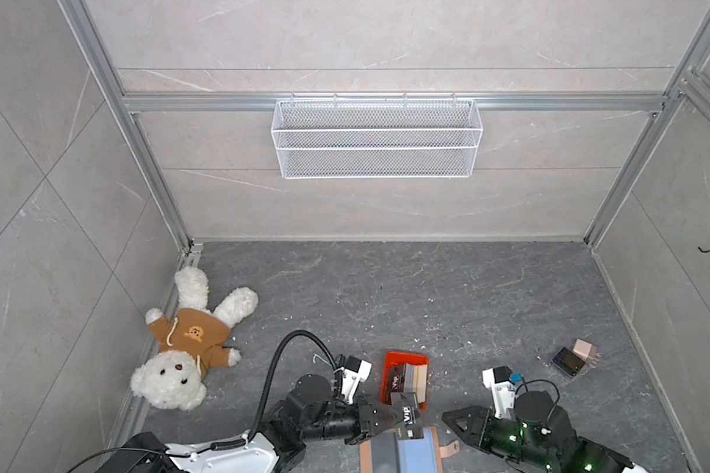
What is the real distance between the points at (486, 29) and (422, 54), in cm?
13.0
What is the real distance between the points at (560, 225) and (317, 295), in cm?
73.1
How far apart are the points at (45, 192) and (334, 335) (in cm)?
62.7
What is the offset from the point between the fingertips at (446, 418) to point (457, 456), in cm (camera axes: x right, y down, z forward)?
3.3, 9.5, 5.9
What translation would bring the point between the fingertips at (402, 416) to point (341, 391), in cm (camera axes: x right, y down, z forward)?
-10.9, -5.5, -3.6
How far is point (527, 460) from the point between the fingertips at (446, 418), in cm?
16.5
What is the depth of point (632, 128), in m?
1.005
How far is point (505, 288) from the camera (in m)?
1.129
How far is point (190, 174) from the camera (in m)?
1.093
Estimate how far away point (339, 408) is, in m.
0.731
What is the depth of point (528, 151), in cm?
105.6
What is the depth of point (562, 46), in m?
0.861
